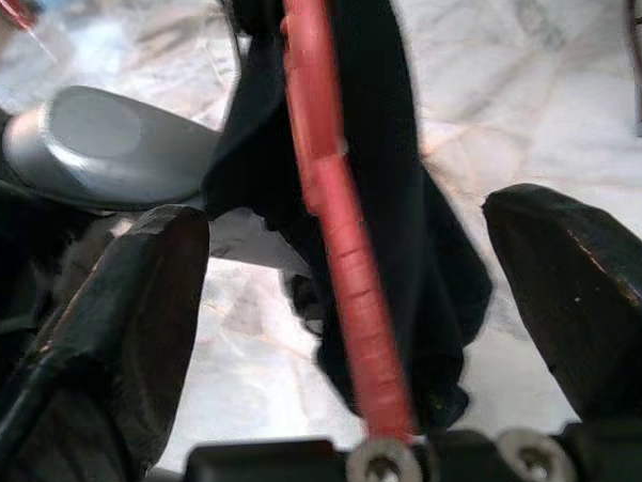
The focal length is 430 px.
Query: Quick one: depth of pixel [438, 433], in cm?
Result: Approximately 5.5 centimetres
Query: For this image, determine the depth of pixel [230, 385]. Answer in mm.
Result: Approximately 876 millimetres
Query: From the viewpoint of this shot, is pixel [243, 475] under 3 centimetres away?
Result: No
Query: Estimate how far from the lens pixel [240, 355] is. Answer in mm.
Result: Approximately 899 millimetres
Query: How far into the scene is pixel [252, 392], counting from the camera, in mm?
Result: Approximately 855 millimetres
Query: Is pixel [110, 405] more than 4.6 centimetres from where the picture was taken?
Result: Yes
